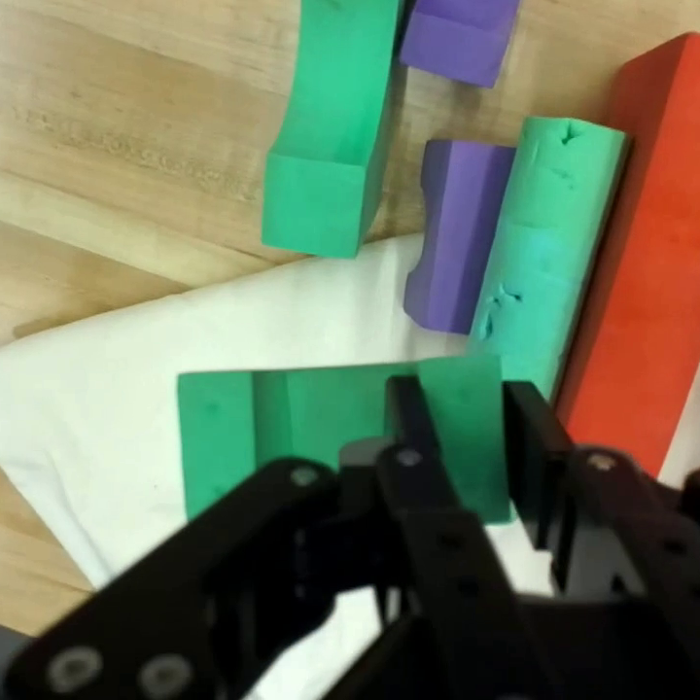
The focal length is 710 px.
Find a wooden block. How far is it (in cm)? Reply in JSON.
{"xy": [564, 173], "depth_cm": 23.7}
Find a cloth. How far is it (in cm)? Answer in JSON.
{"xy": [71, 390], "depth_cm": 36.3}
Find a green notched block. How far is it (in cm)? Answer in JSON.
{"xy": [331, 149], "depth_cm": 25.8}
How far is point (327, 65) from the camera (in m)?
0.272
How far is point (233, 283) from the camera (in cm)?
33.9
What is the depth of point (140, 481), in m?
0.371
